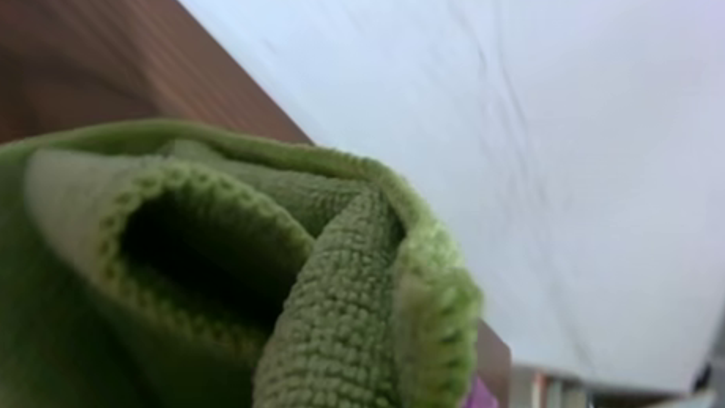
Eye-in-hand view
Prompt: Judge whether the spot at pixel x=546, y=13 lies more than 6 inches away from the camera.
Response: yes

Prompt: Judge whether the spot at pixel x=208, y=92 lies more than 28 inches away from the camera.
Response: no

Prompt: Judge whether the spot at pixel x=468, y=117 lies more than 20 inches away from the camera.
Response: no

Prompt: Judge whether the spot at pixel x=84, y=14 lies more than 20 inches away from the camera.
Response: no

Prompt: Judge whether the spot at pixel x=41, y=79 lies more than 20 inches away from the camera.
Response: no

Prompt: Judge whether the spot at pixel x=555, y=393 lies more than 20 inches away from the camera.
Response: yes

